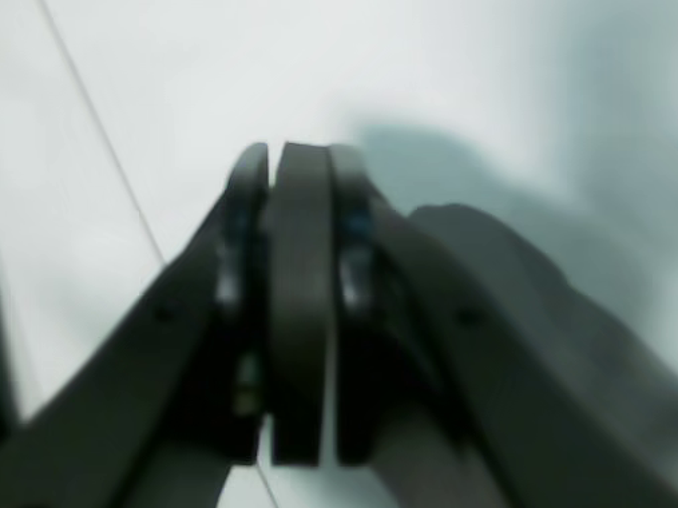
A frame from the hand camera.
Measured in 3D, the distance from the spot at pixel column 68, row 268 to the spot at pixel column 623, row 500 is 14.0 cm.
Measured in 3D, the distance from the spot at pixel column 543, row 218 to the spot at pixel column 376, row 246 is 4.8 cm.
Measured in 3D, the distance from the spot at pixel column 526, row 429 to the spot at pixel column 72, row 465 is 4.1 cm.
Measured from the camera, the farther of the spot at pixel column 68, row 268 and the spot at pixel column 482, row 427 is the spot at pixel column 68, row 268.
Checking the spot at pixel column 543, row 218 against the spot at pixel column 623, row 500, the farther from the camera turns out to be the spot at pixel column 543, row 218.
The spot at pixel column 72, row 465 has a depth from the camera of 6.2 cm.
